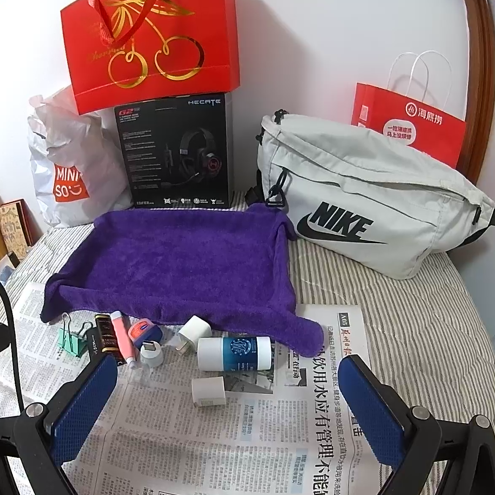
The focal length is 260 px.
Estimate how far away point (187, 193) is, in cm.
49.7
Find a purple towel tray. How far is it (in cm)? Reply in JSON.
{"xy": [180, 264], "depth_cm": 39.2}
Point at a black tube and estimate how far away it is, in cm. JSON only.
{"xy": [104, 342], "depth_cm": 28.1}
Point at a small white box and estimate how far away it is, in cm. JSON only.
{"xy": [209, 391], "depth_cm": 23.0}
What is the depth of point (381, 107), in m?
0.318
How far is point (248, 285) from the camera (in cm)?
35.5
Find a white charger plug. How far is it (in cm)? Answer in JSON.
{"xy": [193, 331], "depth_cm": 28.1}
